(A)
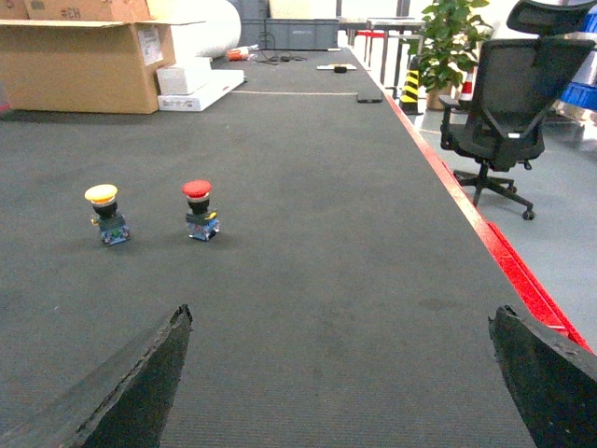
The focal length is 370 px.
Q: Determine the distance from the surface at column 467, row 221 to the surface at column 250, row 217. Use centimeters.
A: 35 centimeters
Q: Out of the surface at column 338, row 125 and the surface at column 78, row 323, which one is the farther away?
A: the surface at column 338, row 125
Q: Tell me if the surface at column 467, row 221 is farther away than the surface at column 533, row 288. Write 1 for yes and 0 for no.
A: 1
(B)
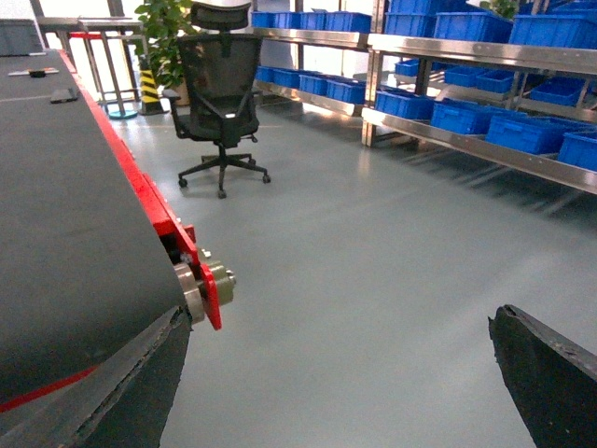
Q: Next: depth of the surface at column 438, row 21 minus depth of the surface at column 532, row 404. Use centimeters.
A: 227 centimeters
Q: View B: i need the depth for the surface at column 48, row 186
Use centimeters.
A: 71 centimeters
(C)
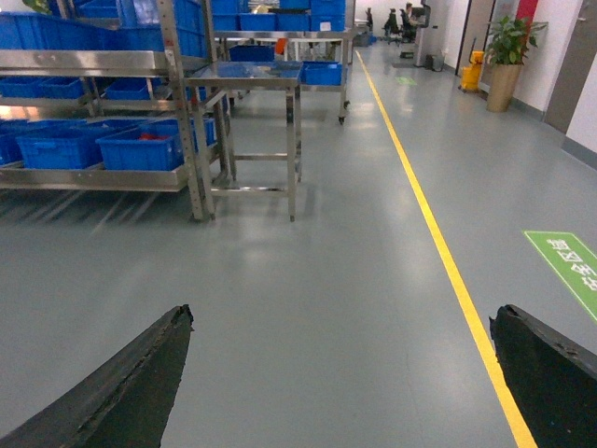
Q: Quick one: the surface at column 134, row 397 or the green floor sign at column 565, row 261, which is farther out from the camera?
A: the green floor sign at column 565, row 261
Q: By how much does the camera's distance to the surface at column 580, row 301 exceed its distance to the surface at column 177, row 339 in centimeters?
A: 151 centimeters
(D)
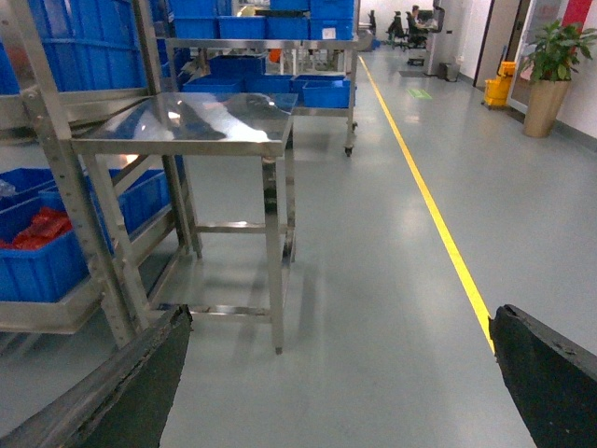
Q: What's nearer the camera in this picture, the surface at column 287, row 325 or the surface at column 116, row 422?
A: the surface at column 116, row 422
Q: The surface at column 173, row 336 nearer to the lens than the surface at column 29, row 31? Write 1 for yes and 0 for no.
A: 1
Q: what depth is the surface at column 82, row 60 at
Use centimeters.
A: 115 centimeters
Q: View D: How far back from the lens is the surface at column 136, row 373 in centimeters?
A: 7 centimeters
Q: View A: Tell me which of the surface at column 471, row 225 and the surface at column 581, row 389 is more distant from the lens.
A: the surface at column 471, row 225
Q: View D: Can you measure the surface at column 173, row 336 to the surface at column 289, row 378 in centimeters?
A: 126 centimeters
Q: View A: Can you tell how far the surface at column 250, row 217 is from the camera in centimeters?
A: 60 centimeters
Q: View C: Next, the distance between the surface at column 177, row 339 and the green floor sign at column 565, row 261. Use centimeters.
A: 220 centimeters
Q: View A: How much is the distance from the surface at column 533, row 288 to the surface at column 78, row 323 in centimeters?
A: 52 centimeters
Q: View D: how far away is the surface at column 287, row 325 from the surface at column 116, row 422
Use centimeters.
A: 145 centimeters
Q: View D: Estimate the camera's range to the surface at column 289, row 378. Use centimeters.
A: 126 centimeters
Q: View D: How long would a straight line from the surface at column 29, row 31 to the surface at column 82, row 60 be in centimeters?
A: 37 centimeters
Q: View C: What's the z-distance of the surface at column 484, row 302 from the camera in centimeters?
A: 159 centimeters
